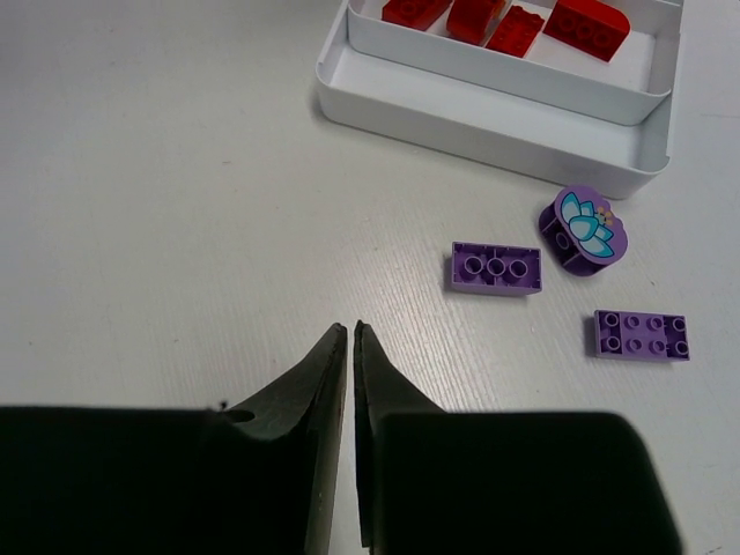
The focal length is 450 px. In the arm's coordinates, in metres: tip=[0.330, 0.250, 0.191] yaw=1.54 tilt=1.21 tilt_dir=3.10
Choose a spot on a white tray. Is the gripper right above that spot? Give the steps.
White tray: pixel (620, 91)
Going straight down, the gripper lands at: (349, 387)
Offset right in the picture ≈ 0.202 m
Offset up in the picture ≈ 0.220 m
Picture right, in the arm's axes = (cos(yaw), sin(yaw)) = (cos(1.54), sin(1.54)) = (0.031, 1.000)
Picture up, in the arm's axes = (-sin(yaw), cos(yaw)) = (-1.000, 0.031)
Move = offset right * picture right + offset up * picture up = 0.202 * (0.031, 1.000) + 0.220 * (-1.000, 0.031) = (-0.214, 0.209) m
Goal = tip + move = (0.330, 0.250) + (-0.214, 0.209) = (0.116, 0.459) m
Length of the move = sqrt((-0.214)^2 + 0.209^2) = 0.299 m
Lined up (within 0.02 m)? 0.299 >= 0.02, so no
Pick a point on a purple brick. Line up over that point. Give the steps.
Purple brick: pixel (483, 268)
Going straight down, the gripper lands at: (349, 387)
Offset right in the picture ≈ 0.093 m
Offset up in the picture ≈ 0.083 m
Picture right, in the arm's axes = (cos(yaw), sin(yaw)) = (cos(1.54), sin(1.54)) = (0.031, 1.000)
Picture up, in the arm's axes = (-sin(yaw), cos(yaw)) = (-1.000, 0.031)
Move = offset right * picture right + offset up * picture up = 0.093 * (0.031, 1.000) + 0.083 * (-1.000, 0.031) = (-0.080, 0.096) m
Goal = tip + move = (0.330, 0.250) + (-0.080, 0.096) = (0.250, 0.346) m
Length of the move = sqrt((-0.080)^2 + 0.096^2) = 0.125 m
Lined up already (within 0.02 m)? 0.125 >= 0.02, so no
